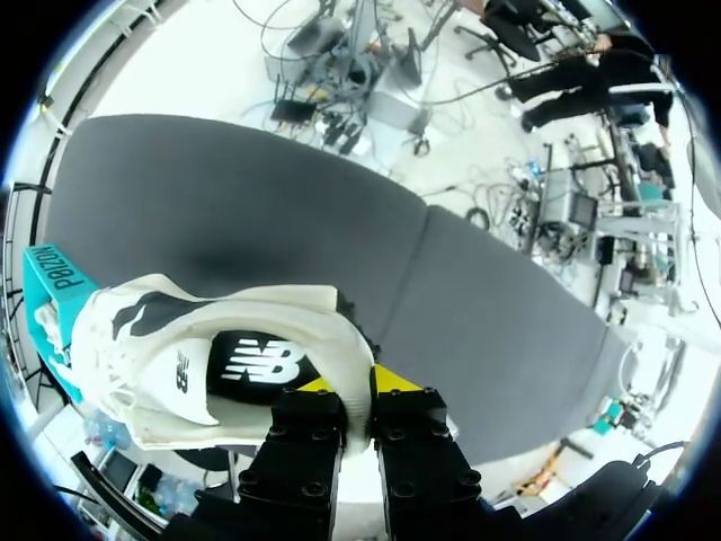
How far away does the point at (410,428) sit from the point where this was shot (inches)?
Depth: 2.7 in.
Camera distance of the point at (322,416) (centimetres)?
The depth is 7.4 cm.
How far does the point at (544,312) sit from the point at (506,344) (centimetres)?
Roughly 17.2 cm.
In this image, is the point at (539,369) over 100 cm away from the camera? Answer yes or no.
No
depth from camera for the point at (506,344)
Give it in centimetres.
It's roughly 50.4 cm from the lens.
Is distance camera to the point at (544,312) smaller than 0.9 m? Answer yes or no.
Yes
